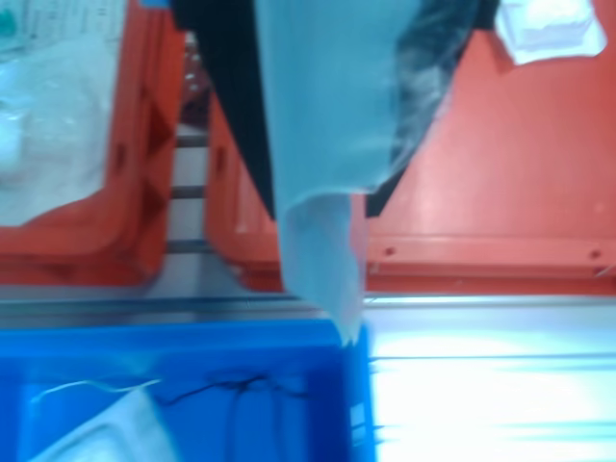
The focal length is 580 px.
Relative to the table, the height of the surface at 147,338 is 0.121 m.
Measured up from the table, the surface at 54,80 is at 0.026 m.
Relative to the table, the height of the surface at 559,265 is 0.076 m.
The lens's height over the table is 0.370 m.
